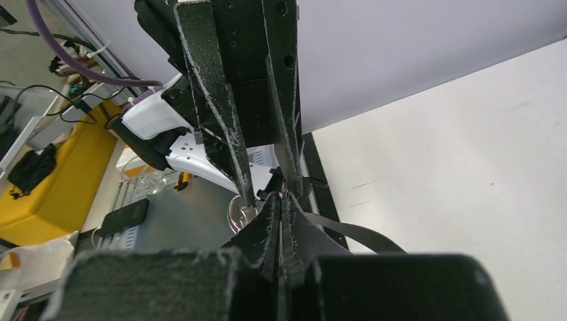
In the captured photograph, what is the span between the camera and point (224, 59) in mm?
188

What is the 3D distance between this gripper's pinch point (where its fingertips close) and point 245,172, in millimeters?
24

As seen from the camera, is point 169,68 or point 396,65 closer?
point 169,68

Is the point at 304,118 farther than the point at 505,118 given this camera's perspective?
Yes

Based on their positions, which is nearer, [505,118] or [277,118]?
[277,118]

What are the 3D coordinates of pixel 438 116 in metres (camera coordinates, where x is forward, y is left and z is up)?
(0.629, -0.338, 0.101)

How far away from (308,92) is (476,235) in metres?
0.455

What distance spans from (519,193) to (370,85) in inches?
15.18

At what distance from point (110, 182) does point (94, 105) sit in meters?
1.935

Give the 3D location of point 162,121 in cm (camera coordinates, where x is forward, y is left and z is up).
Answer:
(42.3, 17.9, 6.1)

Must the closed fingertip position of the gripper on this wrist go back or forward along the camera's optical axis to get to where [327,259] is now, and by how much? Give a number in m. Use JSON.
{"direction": "back", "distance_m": 0.117}

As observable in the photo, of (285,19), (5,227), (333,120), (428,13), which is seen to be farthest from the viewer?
(5,227)

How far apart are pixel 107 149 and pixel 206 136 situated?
8.894 feet

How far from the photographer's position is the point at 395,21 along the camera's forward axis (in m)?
0.613

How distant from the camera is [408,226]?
50.1 cm

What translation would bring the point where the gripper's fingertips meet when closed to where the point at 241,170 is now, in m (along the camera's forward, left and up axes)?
(0.006, 0.022, 0.014)

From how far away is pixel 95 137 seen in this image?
7.852 ft

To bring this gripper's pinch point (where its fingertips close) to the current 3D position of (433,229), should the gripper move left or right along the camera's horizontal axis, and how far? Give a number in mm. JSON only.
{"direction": "right", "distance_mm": 253}

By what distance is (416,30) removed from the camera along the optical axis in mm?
634

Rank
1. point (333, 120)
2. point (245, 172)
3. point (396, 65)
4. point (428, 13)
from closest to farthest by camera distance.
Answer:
point (245, 172) < point (428, 13) < point (396, 65) < point (333, 120)

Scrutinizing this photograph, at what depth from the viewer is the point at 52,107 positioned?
398 millimetres

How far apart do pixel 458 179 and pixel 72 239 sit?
2315 millimetres

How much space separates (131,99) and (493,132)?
654mm

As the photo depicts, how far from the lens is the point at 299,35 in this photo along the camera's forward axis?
0.609 m

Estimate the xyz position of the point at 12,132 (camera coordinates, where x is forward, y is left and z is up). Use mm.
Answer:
(401, 381, 43)

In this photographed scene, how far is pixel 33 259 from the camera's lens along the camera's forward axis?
194.9 cm

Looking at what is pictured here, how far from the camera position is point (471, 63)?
71.0 centimetres
